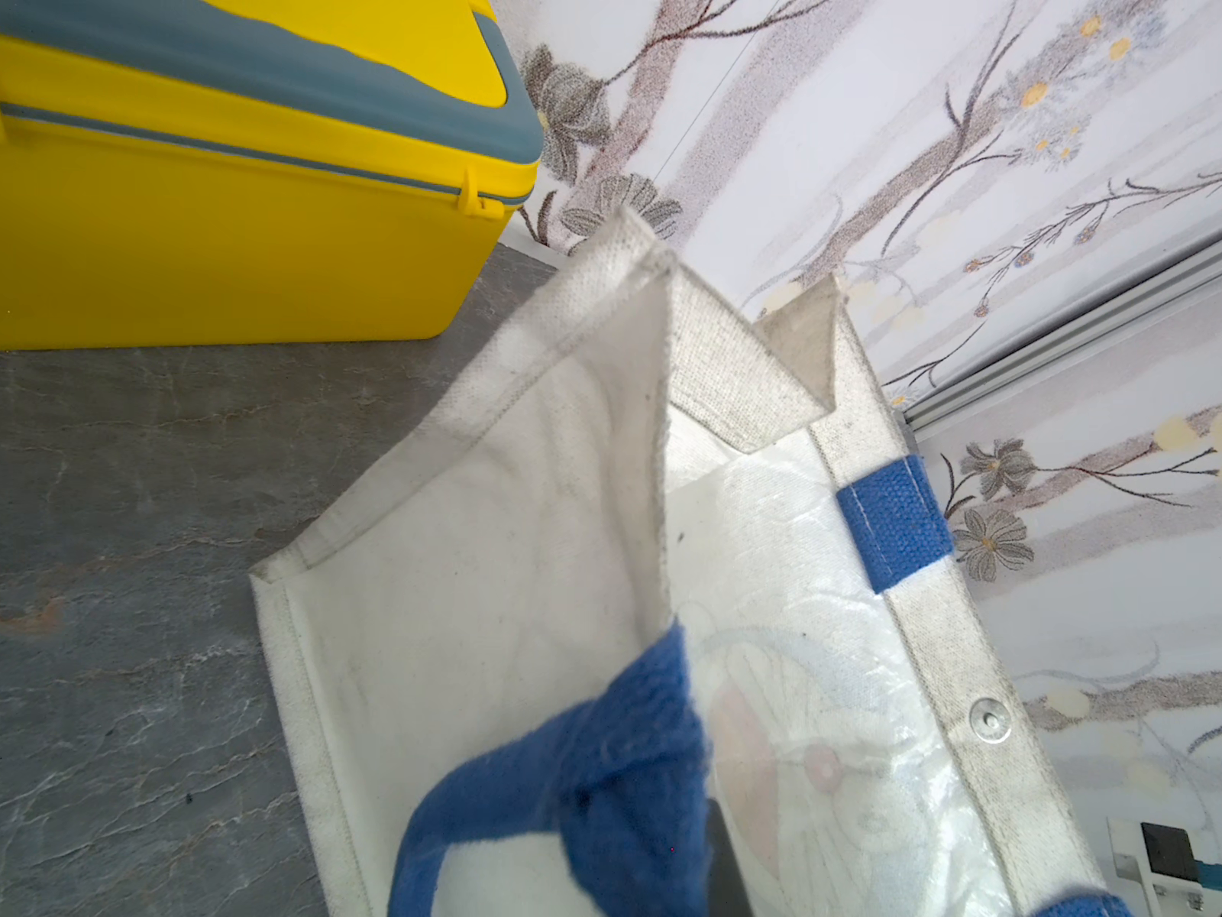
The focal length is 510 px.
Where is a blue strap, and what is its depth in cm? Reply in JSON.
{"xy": [889, 504], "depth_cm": 20.1}
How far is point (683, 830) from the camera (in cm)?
7.3
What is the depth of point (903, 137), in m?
0.437
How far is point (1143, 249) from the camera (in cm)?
60.9
